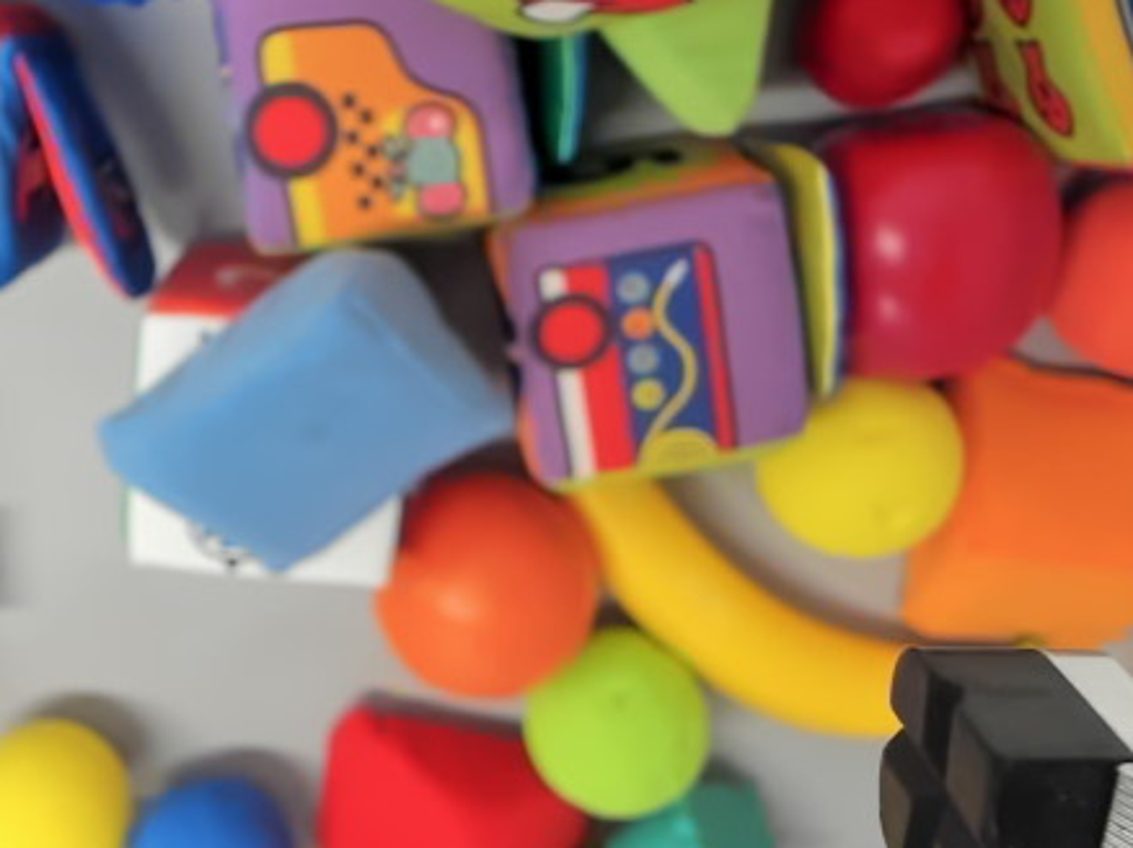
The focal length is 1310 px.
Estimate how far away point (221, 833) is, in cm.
44.6
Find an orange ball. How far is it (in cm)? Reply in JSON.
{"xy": [492, 585], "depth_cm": 39.7}
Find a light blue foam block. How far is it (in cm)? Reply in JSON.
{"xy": [303, 404], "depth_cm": 30.1}
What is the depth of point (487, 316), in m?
0.438
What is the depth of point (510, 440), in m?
0.454
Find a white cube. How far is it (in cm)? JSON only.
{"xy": [218, 288], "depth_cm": 38.2}
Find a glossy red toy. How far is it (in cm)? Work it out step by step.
Position in the image: (950, 236)
Endpoints: (934, 114), (965, 370)
Span in pixels = √((965 - 934)² + (370 - 114)²) = 258 px
True span ≈ 7.6 cm
Distance from the camera = focal length × true span / span in pixels = 1310 × 7.6 / 258 = 38.6 cm
